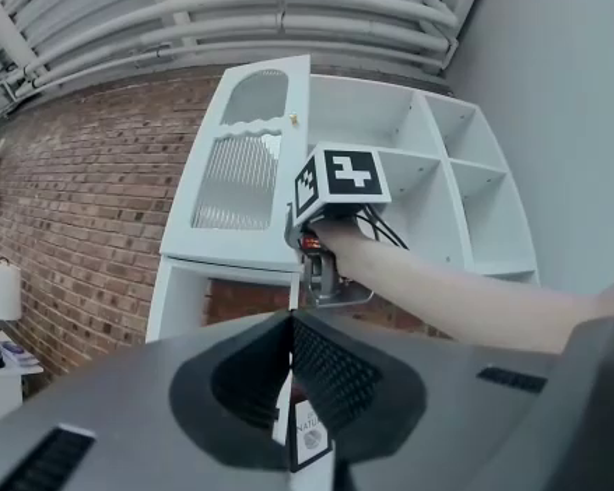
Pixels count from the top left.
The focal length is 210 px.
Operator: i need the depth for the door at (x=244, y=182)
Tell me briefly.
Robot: Depth: 44.9 centimetres.
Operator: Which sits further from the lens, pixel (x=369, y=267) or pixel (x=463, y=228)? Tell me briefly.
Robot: Pixel (x=463, y=228), by depth.
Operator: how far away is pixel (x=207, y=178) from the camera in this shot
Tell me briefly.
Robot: It's 44.3 centimetres away.
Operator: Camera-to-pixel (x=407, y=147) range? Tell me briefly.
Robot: Estimated at 69.2 centimetres.
